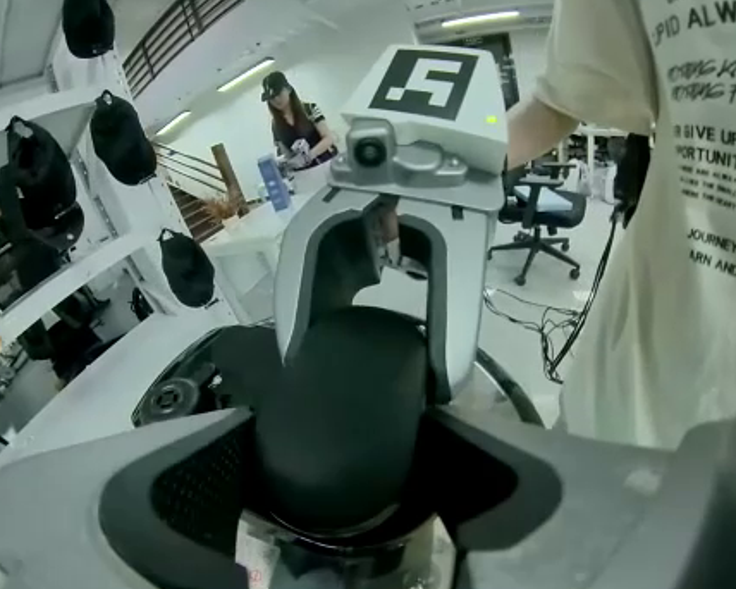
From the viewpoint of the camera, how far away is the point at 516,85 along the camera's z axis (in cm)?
402.3

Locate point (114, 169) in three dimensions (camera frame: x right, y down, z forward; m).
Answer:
(-0.641, -0.317, 0.438)

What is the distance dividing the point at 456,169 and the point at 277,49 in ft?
16.299

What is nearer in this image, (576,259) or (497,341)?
(497,341)

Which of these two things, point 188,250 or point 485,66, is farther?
point 188,250

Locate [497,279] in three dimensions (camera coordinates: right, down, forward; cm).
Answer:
(87.2, -9.2, 167.4)

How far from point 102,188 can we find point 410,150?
1318 millimetres

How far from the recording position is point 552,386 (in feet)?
3.340

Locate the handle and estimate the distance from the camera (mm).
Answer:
(341, 410), 77 mm

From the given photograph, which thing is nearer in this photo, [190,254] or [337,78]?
[190,254]

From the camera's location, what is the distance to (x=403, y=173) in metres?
0.132

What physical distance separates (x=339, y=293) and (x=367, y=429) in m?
0.099

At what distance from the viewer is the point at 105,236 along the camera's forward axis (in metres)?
0.818

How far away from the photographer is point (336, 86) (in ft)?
10.718

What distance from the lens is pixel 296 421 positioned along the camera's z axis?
0.075 m

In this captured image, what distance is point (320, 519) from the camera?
0.069 m

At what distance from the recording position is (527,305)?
142.9 cm

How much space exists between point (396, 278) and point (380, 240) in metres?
1.852
